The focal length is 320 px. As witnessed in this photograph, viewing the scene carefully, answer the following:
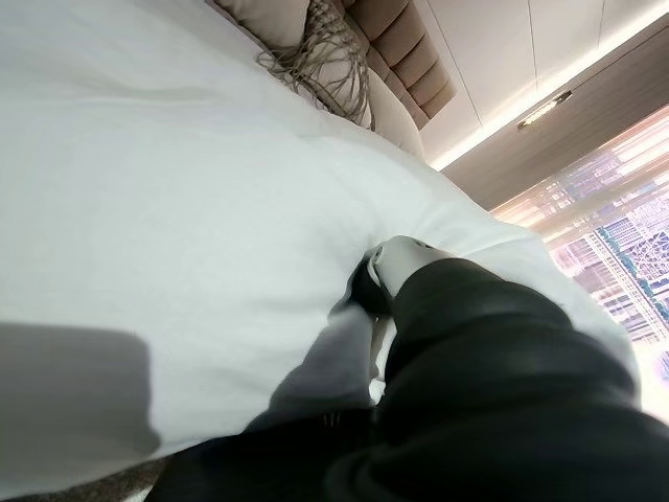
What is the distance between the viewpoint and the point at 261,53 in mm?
761

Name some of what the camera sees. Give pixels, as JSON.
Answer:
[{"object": "fringed cushion", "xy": [314, 41]}, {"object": "cloth", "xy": [157, 208]}, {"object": "padded headboard", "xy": [402, 51]}]

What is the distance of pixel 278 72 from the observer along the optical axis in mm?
800
